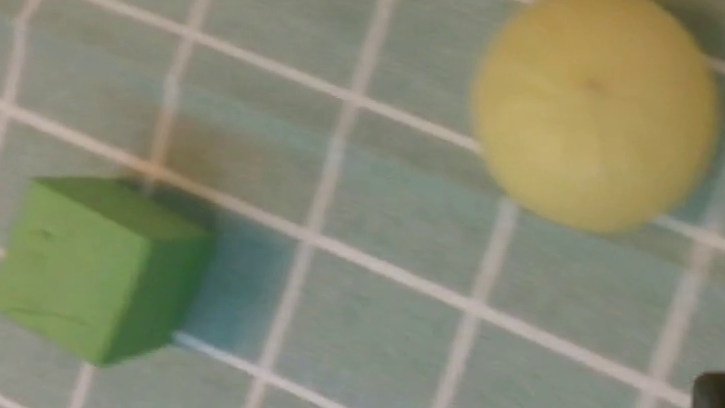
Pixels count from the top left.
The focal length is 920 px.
Prompt: Which one is deeper in the image, the yellow-green bun at (597, 105) or the point at (63, 252)?
Response: The point at (63, 252)

Prompt: Compared with the point at (387, 109), is the point at (590, 0) closer to the camera?
Response: Yep

Prompt: Estimate depth: the point at (713, 88).
Response: About 20.6 cm

Prompt: How far into the scene is the green cube at (96, 265), counting from the camera?
Response: About 23.6 cm

Prompt: i need the depth for the point at (155, 47)
Response: About 27.3 cm

Prompt: So is the point at (55, 122) further from the camera than 20 cm, would you say?
Response: Yep

Prompt: Camera distance of the point at (633, 278)?
Response: About 23.1 cm

Prompt: Can you estimate how far the green cube at (96, 265) is from the yellow-green bun at (597, 105)?
Response: About 12.8 cm

